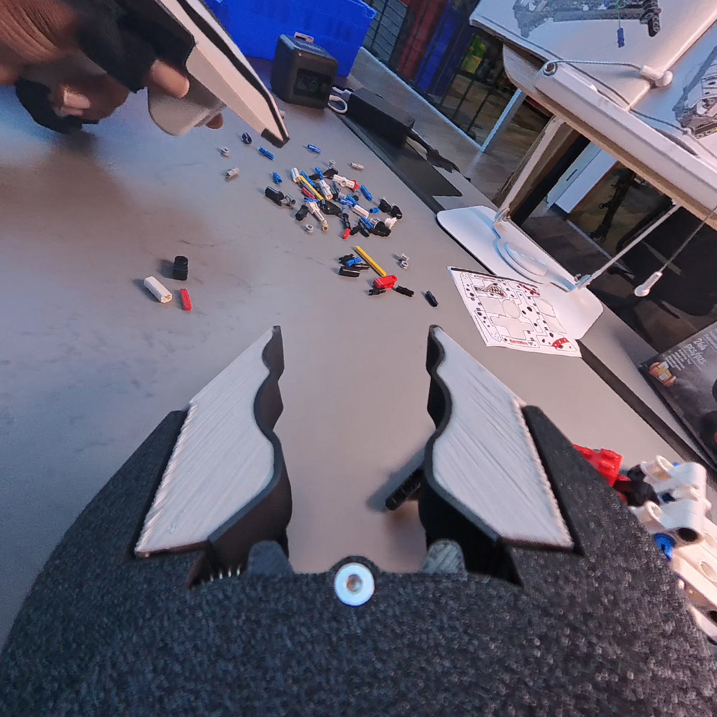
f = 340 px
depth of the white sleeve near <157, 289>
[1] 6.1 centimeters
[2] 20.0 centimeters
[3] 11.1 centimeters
[2] 20.0 centimeters
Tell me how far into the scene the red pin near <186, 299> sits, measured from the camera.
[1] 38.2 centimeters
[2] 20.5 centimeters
[2] 20.5 centimeters
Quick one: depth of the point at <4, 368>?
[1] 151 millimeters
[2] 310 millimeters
[1] 151 millimeters
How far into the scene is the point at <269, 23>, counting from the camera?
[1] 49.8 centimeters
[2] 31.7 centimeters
[1] 49.8 centimeters
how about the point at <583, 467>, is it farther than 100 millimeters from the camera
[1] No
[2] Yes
[1] No
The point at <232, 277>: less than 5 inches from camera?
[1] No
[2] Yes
[1] No
